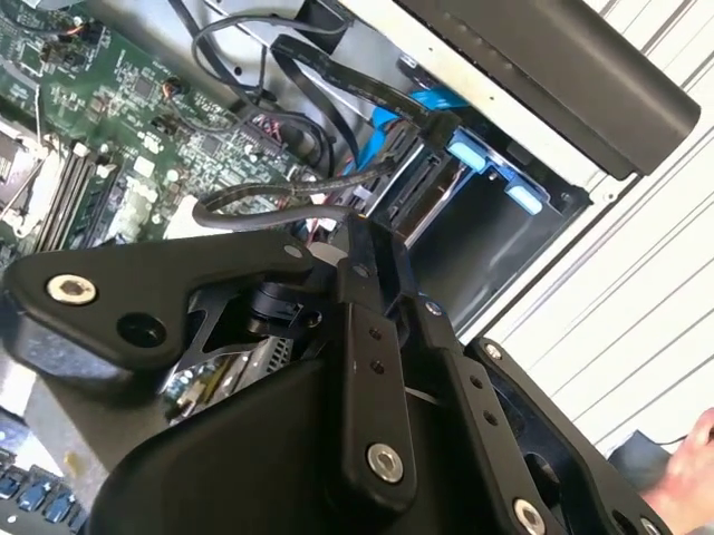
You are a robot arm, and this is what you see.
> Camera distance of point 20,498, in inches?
In this image, the depth of point 20,498 is roughly 13.3 inches.
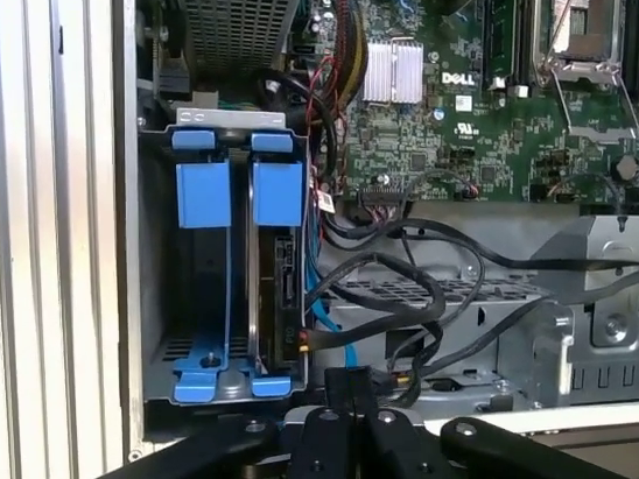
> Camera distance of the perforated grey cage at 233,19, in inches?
In this image, the depth of the perforated grey cage at 233,19 is roughly 8.5 inches.
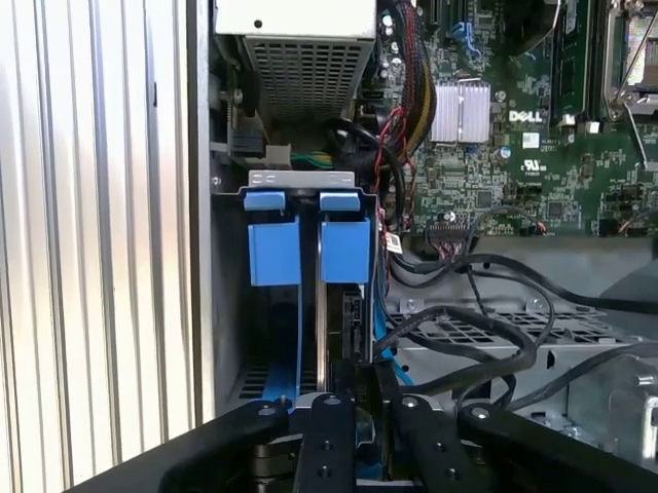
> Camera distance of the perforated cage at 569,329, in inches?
In this image, the depth of the perforated cage at 569,329 is roughly 10.7 inches.
